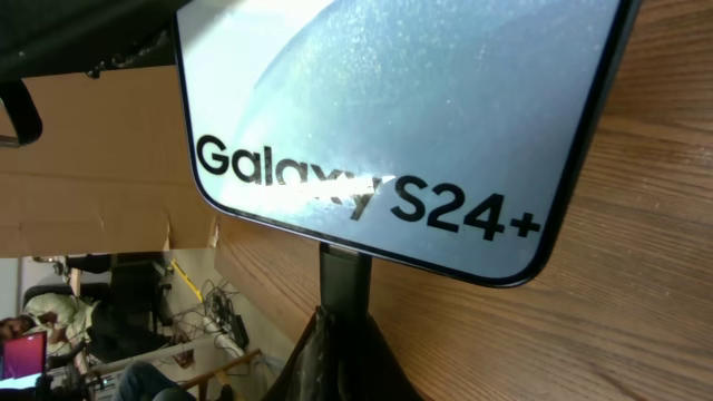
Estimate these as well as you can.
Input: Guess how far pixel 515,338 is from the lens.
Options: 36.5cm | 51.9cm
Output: 36.5cm
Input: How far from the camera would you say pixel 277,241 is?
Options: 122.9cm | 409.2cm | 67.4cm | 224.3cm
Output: 67.4cm
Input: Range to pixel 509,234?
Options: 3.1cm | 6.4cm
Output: 6.4cm
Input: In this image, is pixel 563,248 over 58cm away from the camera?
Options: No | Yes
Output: No
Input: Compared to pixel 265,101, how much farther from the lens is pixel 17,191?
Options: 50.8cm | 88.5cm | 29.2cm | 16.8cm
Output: 50.8cm
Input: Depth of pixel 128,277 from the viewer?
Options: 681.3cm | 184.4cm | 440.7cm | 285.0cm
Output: 285.0cm
